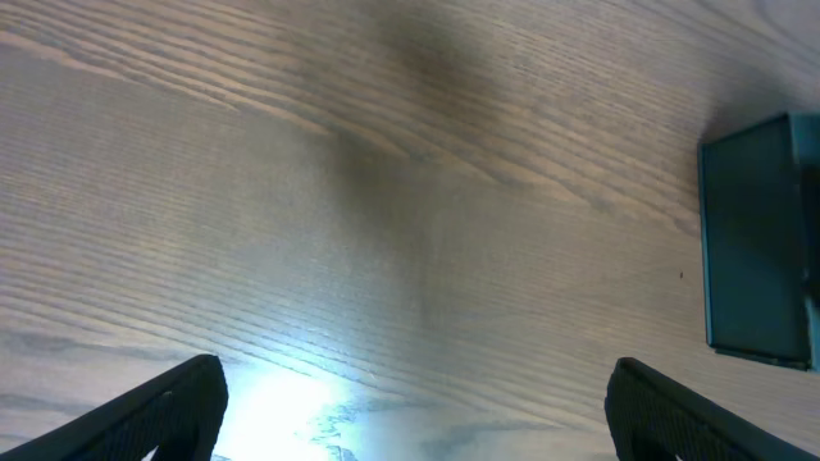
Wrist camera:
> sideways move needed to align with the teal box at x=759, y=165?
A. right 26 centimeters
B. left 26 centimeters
A
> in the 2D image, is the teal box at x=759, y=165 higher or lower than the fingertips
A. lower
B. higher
B
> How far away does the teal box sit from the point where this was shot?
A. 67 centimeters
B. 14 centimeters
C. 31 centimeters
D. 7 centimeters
C
